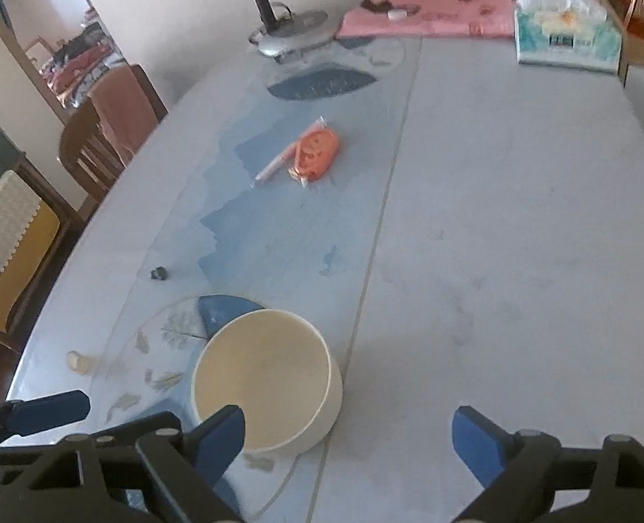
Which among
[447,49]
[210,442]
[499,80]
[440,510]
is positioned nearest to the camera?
[210,442]

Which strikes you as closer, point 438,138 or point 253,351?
point 253,351

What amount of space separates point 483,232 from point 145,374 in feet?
1.219

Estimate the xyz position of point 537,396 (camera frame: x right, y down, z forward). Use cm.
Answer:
(16.5, 10.0, 27.2)

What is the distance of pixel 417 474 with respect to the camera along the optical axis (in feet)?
0.878

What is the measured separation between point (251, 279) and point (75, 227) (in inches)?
79.20

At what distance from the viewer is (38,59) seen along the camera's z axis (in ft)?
12.515

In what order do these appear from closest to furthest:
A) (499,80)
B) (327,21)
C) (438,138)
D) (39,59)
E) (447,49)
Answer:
1. (438,138)
2. (499,80)
3. (447,49)
4. (327,21)
5. (39,59)

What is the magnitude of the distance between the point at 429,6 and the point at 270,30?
334 mm

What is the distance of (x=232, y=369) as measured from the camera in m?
0.327

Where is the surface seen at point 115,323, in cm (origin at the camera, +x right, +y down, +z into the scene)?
(-25.3, 6.8, 45.6)

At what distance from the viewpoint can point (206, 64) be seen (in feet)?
3.666

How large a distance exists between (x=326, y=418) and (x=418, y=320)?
11.8 cm

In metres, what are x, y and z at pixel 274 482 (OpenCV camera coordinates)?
(-0.041, 0.175, 0.295)

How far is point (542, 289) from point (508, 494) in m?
0.308

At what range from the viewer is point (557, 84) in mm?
486

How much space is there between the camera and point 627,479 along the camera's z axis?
6.2 cm

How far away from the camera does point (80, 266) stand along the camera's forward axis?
55.2 cm

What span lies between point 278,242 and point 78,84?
11.625 ft

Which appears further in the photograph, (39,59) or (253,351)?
(39,59)

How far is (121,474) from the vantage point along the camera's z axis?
0.247 feet

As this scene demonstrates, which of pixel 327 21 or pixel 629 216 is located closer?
pixel 629 216

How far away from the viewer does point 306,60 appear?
70.6 cm
